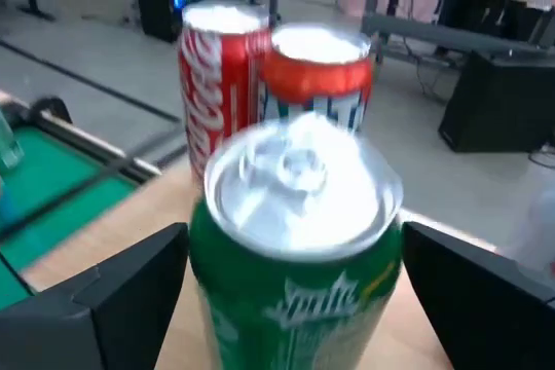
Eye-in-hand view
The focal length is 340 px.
**Question:** Shift needed to aim at the pull-tab lid at 297,177, excluding any forward motion?
**Answer:** 0.4 centimetres left, then 2.7 centimetres up

